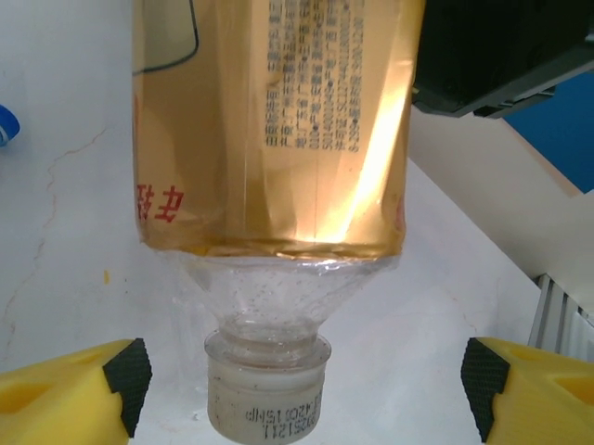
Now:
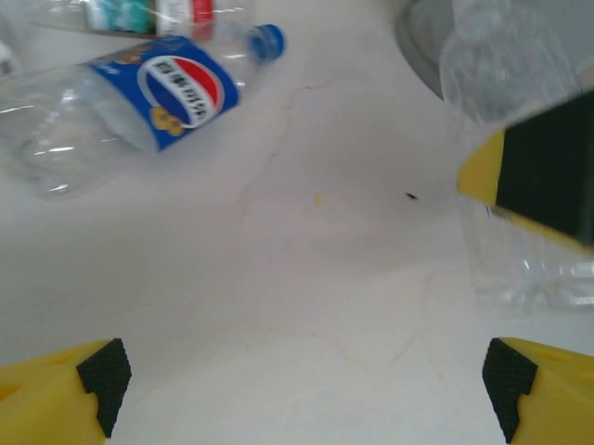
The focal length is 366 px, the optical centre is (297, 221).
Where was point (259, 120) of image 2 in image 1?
[12, 214]
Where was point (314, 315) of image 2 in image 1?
hidden
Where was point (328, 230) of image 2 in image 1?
[126, 304]
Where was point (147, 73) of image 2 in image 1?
out of view
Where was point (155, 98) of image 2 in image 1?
out of view
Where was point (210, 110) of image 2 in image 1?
out of view
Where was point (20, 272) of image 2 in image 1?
out of view
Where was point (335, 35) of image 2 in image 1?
[94, 80]
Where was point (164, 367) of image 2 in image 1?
out of view
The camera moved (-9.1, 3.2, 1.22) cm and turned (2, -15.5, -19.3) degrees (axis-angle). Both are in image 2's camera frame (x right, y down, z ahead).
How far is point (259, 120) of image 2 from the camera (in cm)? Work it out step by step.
Match in image 1: (12, 214)
Lens distortion: small
Without the rotation = (12, 214) rotated by (-2, 15.5, 19.3) degrees = (158, 162)
Parallax in x = 158 - 259 = -101 px
Pixels from centre = 158 - 297 = -139 px
Depth = (focal length * move right - pixels from centre * move ahead) / parallax = (366 * (-9.1) - (-139) * 1.22) / (-101) = (-3330.6 - (-169.58)) / (-101) = -3161.02 / (-101) = 31.3 cm
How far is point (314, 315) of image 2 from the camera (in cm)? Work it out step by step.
Match in image 1: hidden, so can't triangulate
Depth by eye: about 24.7 cm
